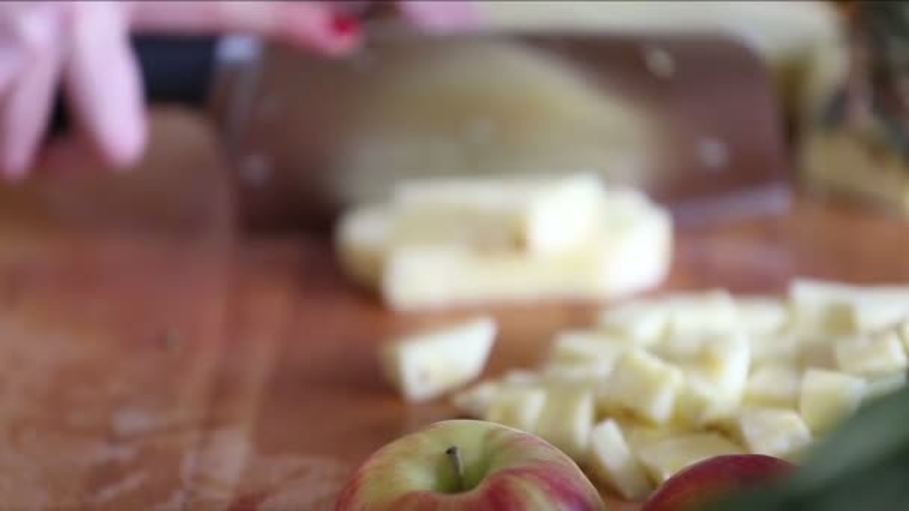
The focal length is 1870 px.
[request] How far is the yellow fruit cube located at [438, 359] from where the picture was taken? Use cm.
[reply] around 49.0 cm
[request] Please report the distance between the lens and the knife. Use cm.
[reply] around 58.4 cm
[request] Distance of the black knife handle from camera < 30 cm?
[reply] no
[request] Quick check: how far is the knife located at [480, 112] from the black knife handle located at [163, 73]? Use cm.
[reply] around 10.4 cm
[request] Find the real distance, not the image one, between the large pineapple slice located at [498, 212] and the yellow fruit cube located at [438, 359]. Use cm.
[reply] around 6.7 cm
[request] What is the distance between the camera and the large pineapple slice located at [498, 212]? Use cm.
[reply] around 54.1 cm
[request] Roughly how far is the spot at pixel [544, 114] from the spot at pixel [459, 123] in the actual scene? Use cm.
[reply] around 2.7 cm
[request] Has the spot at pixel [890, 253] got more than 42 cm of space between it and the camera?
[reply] yes
